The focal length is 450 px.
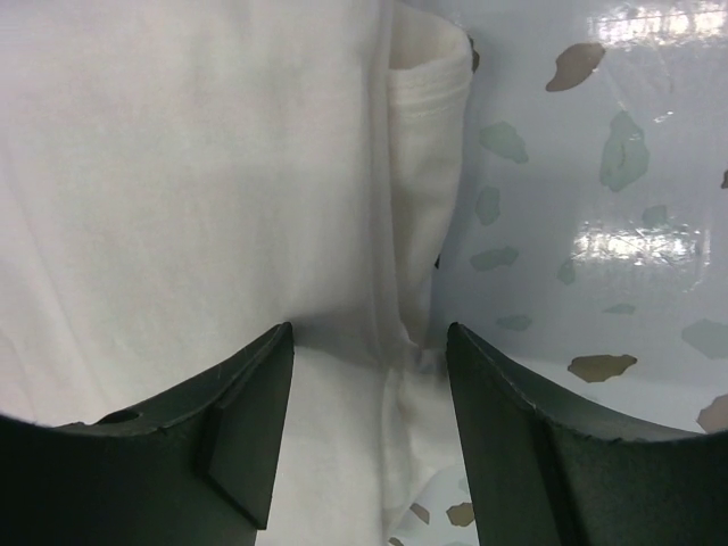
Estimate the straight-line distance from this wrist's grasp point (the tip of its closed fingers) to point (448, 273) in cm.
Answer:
3.3

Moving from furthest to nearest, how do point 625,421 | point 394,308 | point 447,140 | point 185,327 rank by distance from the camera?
point 185,327, point 394,308, point 447,140, point 625,421

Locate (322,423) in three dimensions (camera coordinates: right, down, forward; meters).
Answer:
(-0.019, 0.052, 0.163)

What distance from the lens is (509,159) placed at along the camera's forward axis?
122mm

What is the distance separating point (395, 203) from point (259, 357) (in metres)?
0.054

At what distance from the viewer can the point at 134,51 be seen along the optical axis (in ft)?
0.397

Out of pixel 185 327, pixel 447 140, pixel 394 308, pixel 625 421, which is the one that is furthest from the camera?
pixel 185 327

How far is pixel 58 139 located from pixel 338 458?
14.4 cm

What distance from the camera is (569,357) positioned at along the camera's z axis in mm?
144

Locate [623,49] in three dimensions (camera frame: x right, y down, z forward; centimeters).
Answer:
(5.9, -5.4, 10.4)

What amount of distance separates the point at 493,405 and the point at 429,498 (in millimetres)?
120

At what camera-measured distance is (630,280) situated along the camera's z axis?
12.8cm

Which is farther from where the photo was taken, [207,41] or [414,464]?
[414,464]

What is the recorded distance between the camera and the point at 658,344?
0.134m

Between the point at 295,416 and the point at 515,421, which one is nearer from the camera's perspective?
the point at 515,421

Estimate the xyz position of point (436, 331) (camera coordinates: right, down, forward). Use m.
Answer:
(0.021, 0.018, 0.153)

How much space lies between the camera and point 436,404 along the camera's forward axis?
0.513 feet

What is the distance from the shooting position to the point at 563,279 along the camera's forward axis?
0.133 metres

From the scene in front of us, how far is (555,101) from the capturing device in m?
0.113

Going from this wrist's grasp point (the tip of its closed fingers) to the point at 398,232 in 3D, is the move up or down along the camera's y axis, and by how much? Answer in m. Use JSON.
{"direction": "up", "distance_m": 0.031}

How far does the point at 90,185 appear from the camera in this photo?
14.4 cm

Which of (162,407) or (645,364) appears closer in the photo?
(162,407)

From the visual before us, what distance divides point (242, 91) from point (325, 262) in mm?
52

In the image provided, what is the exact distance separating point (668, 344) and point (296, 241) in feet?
0.381

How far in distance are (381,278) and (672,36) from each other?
0.300 feet

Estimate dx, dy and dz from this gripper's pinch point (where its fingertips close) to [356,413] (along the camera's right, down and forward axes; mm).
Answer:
(-4, 29, 8)

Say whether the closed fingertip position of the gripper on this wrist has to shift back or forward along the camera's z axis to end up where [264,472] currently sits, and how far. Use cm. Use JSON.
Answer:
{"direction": "back", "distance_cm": 4.0}
